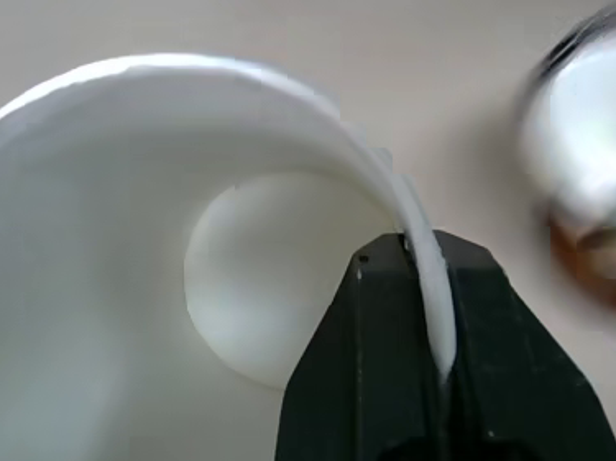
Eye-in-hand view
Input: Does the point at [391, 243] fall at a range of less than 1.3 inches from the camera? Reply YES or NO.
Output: NO
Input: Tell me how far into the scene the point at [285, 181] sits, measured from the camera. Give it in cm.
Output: 13.2 centimeters
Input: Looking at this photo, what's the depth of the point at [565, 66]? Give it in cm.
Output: 23.4 centimeters
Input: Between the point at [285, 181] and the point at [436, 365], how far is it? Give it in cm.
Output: 7.3 centimeters
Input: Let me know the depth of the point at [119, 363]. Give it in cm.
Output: 12.6 centimeters
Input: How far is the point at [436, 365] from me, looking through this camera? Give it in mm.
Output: 65 millimeters
